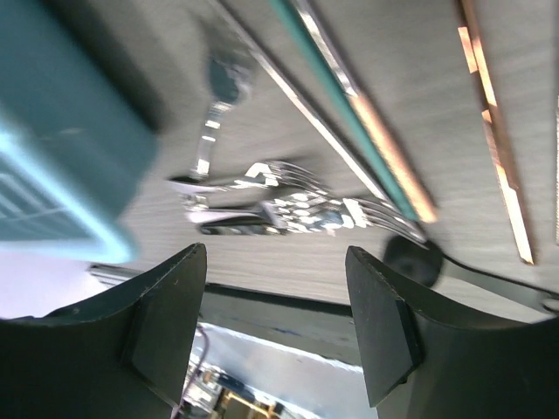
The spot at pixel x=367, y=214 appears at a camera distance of 20.8 cm.
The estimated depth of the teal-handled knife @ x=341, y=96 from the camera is 15.3 cm.
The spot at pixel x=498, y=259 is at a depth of 18.6 cm.
